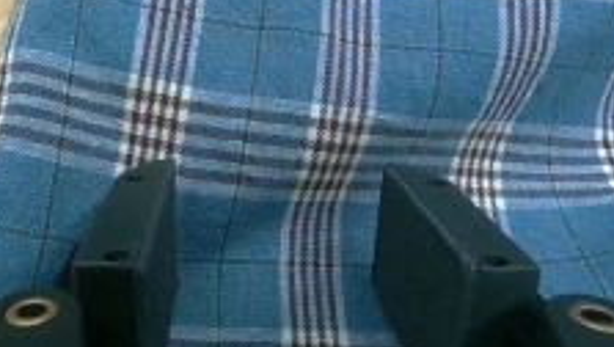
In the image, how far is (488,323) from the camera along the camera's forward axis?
7.5 centimetres

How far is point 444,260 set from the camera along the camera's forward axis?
8.0 centimetres

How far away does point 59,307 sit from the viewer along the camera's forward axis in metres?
0.064

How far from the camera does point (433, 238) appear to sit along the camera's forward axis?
3.26 inches

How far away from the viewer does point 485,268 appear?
0.240 feet

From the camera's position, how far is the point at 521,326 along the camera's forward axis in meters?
0.075

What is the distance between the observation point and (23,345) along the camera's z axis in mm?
58
